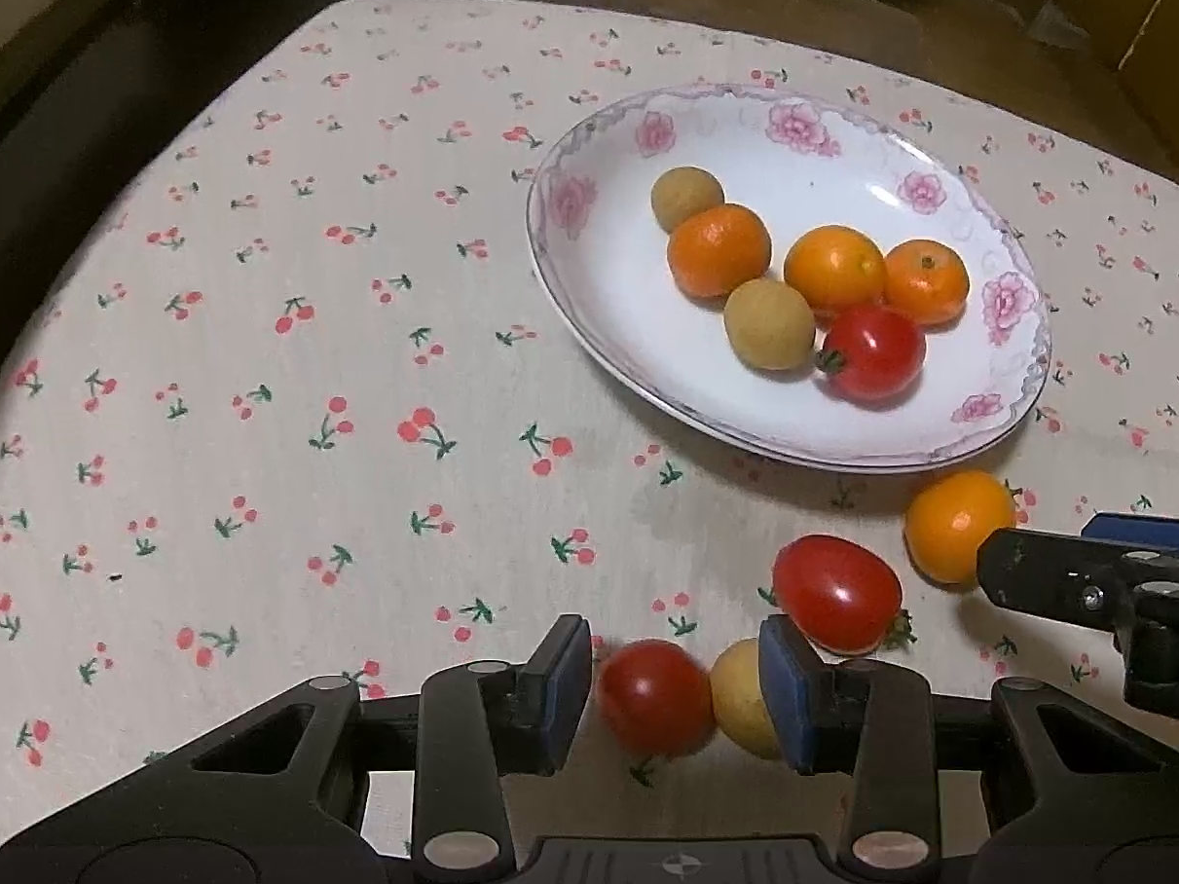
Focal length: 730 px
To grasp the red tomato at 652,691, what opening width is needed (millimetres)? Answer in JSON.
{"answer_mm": 27}

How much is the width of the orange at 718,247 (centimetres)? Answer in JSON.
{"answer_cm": 3.4}

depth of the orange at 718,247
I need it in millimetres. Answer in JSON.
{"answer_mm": 224}

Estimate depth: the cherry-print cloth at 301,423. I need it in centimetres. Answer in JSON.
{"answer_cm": 20.3}

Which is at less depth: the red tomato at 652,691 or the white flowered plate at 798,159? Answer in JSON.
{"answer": "red tomato"}

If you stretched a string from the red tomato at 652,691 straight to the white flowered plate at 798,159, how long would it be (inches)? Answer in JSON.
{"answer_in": 9.0}

